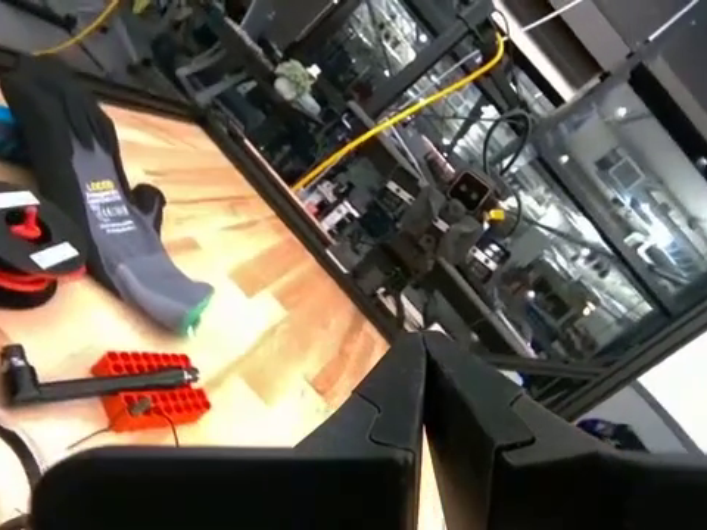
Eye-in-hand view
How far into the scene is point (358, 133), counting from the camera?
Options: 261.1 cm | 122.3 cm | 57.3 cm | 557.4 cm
122.3 cm
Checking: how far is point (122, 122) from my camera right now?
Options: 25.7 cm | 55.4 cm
55.4 cm
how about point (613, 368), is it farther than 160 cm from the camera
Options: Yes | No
No
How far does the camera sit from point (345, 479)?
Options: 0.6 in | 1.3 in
1.3 in
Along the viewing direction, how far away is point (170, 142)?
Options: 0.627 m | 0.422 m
0.627 m
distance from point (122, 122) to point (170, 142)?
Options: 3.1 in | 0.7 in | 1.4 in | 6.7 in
3.1 in
